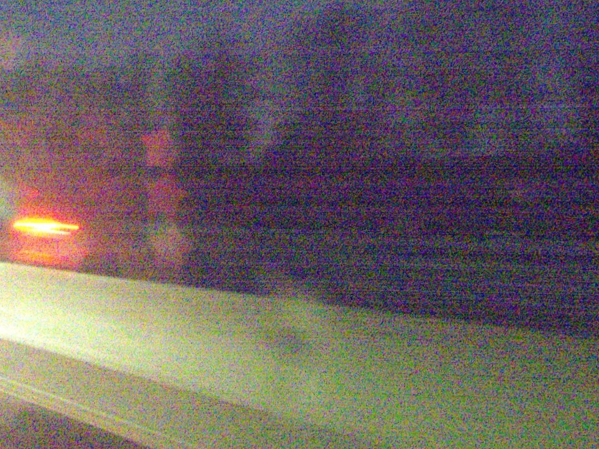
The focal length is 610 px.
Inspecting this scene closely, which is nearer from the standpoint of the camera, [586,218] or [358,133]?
[586,218]

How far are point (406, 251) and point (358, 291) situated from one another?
697 inches

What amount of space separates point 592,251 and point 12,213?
1929 inches

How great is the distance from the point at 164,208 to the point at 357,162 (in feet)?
53.6

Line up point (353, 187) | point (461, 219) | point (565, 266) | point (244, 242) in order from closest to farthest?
point (565, 266) → point (461, 219) → point (244, 242) → point (353, 187)

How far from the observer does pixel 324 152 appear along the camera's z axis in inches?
1514

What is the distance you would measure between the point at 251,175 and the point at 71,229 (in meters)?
23.0

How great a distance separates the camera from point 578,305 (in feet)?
44.0

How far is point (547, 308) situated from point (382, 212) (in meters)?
23.9

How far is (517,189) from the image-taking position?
115 ft

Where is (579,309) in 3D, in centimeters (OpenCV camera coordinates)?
(516, 152, 1274)

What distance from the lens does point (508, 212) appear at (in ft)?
108

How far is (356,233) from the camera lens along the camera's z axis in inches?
1418

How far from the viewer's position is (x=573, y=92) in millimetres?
44276

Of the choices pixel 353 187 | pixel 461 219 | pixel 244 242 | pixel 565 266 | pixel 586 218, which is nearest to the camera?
pixel 565 266

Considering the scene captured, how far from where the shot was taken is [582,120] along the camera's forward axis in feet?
143

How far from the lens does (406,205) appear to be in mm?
36735

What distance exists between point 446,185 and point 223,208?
1533cm

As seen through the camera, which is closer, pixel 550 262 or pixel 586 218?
pixel 550 262

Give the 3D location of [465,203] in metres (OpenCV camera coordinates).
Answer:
(8.32, -1.12, 33.22)

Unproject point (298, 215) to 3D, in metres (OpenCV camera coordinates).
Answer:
(-0.14, -0.56, 39.37)

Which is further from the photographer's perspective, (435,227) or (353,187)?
(353,187)

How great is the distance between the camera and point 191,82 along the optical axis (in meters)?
45.6
